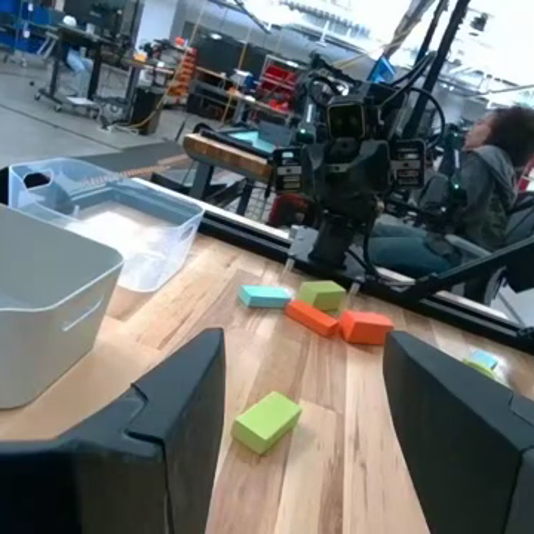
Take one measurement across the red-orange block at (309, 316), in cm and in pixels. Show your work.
Physical span ≈ 6.3 cm
Endpoints: (288, 305), (334, 330)
Apparent span = √((334 - 288)² + (330 - 305)²) = 52 px
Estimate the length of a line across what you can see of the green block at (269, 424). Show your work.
Physical span ≈ 3.0 cm
Endpoints: (253, 407), (280, 436)
Apparent span = √((280 - 253)² + (436 - 407)²) = 40 px
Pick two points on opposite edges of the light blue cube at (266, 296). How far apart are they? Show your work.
Physical span ≈ 6.5 cm
Endpoints: (239, 294), (291, 299)
Apparent span = √((291 - 239)² + (299 - 294)²) = 52 px
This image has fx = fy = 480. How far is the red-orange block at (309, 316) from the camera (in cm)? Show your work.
Depth = focal length × physical span / apparent span = 480 × 6.3 / 52 = 58.2 cm
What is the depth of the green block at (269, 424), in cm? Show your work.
Depth = focal length × physical span / apparent span = 480 × 3.0 / 40 = 36.0 cm
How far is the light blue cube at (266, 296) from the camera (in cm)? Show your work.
Depth = focal length × physical span / apparent span = 480 × 6.5 / 52 = 60.0 cm
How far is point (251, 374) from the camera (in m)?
0.436
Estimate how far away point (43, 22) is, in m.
4.340
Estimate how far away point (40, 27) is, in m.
4.338
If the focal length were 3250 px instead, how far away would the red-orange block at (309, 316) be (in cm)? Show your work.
Depth = focal length × physical span / apparent span = 3250 × 6.3 / 52 = 393.8 cm
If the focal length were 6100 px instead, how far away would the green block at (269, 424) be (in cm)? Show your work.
Depth = focal length × physical span / apparent span = 6100 × 3.0 / 40 = 457.5 cm
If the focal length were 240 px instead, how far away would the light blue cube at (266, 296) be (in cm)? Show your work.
Depth = focal length × physical span / apparent span = 240 × 6.5 / 52 = 30.0 cm
